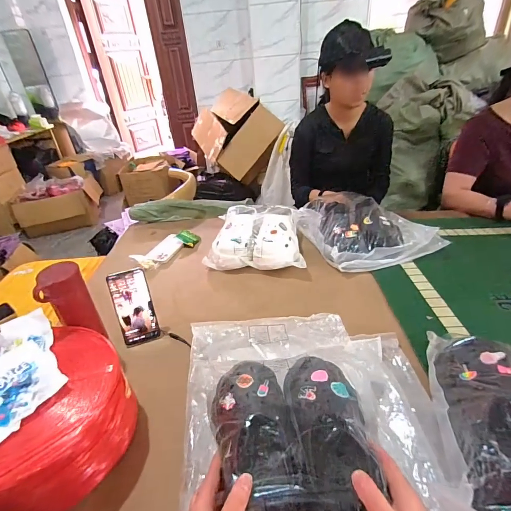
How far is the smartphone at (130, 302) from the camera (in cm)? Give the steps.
Edges: (123, 271), (144, 342)
Physical size across the line of sight ≈ 15.9 cm
Size in the image = √((144 − 123)² + (342 − 271)²) = 74 px
Focal length ≈ 310 px
Depth = focal length × physical size ÷ size in the image = 310 × 15.9 ÷ 74 = 66.6 cm
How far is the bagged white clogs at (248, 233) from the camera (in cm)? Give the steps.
Edges: (202, 261), (305, 261)
Physical size across the line of sight ≈ 31.2 cm
Size in the image = 305 − 202 = 103 px
Depth = focal length × physical size ÷ size in the image = 310 × 31.2 ÷ 103 = 93.9 cm
